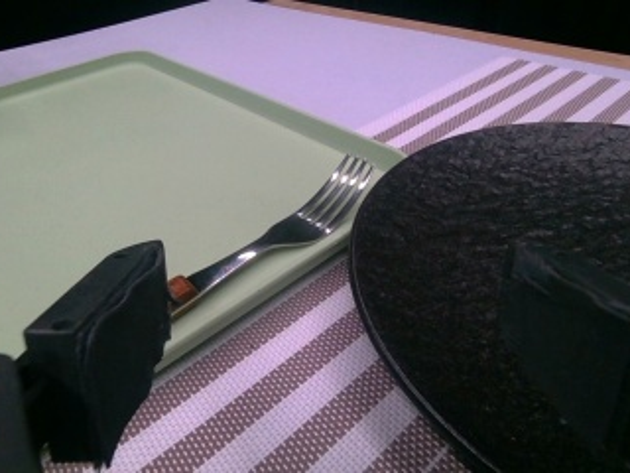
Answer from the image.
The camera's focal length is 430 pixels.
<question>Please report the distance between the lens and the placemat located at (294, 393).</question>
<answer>14.5 centimeters</answer>
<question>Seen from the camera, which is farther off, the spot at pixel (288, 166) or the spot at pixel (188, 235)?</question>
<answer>the spot at pixel (288, 166)</answer>
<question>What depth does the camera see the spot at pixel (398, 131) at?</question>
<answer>29.0 centimeters</answer>
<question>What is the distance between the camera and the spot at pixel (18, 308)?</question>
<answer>17.9 centimeters</answer>
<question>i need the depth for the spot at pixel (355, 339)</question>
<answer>16.0 centimeters</answer>
